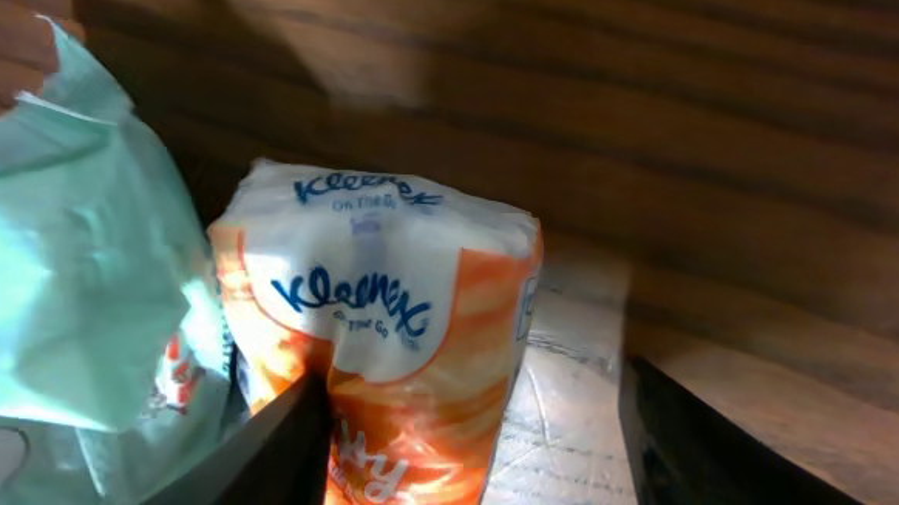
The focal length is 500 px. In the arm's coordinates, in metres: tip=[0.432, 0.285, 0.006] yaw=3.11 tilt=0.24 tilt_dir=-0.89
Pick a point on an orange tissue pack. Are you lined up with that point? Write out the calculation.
Orange tissue pack: pixel (386, 320)
Spot straight below the gripper: (457, 408)
Offset right in the image ≈ -0.010 m
Offset up in the image ≈ 0.024 m
Image right, in the arm's axes = (cos(yaw), sin(yaw)) = (cos(3.11), sin(3.11)) = (-1.000, 0.032)
Image up, in the arm's axes = (-sin(yaw), cos(yaw)) = (-0.032, -1.000)
Move = offset right × image right + offset up × image up = -0.010 × (-1.000, 0.032) + 0.024 × (-0.032, -1.000) = (0.009, -0.024) m
New position = tip + move = (0.432, 0.285) + (0.009, -0.024) = (0.441, 0.261) m
Length of the move = √(0.009² + (-0.024)²) = 0.026 m
Lined up (within 0.02 m)? 0.026 ≥ 0.02, so no
